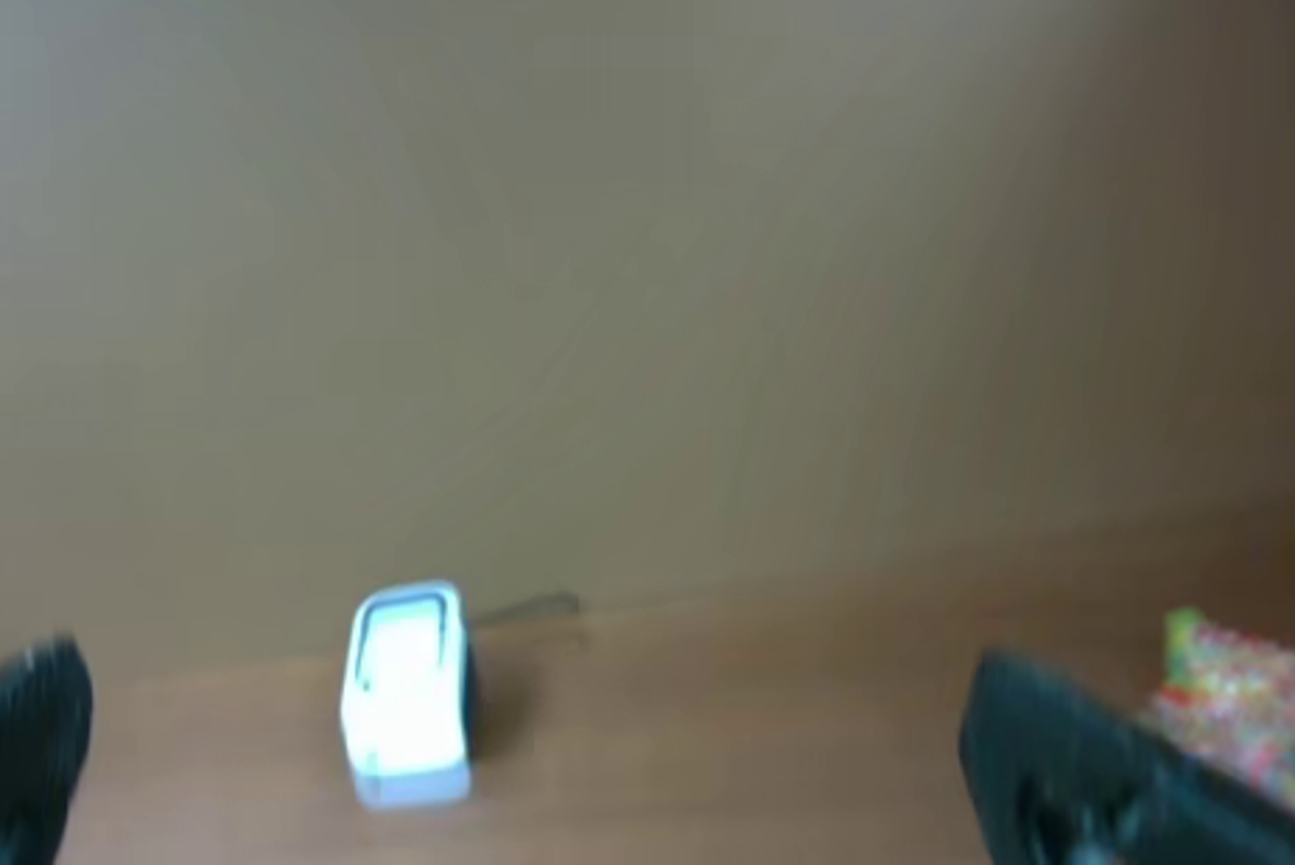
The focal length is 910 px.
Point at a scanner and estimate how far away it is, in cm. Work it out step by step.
Position in the image: (409, 692)
Endpoints: (405, 586), (405, 804)
Size in pixels = 804 - 586 = 218 px
Actual size ≈ 16.9 cm
Distance from the camera = focal length * actual size / size in pixels = 910 * 16.9 / 218 = 70.5 cm
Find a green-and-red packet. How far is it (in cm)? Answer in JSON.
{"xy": [1290, 692], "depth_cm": 51.5}
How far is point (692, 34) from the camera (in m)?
0.628
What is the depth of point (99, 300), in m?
0.736
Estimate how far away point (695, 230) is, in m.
0.673
